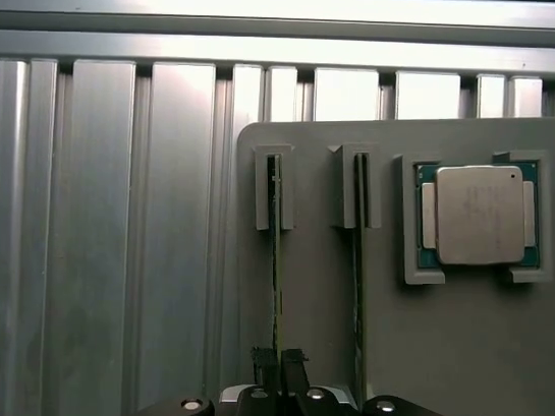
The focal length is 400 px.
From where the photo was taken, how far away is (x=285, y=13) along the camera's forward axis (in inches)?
7.70

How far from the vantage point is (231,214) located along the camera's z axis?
0.193 meters

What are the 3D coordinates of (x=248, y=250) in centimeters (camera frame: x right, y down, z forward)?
(-1.4, 2.0, 18.9)

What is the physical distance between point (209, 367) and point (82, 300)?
7.0 centimetres

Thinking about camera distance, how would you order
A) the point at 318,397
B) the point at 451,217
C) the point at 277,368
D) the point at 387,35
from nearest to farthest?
the point at 318,397 → the point at 277,368 → the point at 451,217 → the point at 387,35

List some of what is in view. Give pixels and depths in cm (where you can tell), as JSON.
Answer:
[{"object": "processor chip", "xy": [480, 215], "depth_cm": 17.7}, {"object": "table", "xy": [87, 263], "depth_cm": 19.2}, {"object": "ram", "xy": [276, 263]}, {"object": "grey holder", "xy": [321, 314], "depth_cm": 18.8}]

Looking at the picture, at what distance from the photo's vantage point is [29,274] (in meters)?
0.191

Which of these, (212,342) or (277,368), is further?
(212,342)

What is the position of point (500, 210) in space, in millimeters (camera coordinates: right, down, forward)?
(97, 1, 177)

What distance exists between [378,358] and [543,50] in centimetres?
17.0

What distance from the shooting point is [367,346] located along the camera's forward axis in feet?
0.617

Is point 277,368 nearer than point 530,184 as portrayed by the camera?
Yes

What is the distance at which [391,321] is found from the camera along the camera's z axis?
0.189 metres

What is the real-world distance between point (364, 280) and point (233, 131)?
0.303ft

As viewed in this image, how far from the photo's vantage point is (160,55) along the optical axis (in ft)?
0.636

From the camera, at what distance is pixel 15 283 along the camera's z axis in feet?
0.627

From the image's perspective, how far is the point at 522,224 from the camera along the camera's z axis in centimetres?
17.8

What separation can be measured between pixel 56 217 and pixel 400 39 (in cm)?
19.2
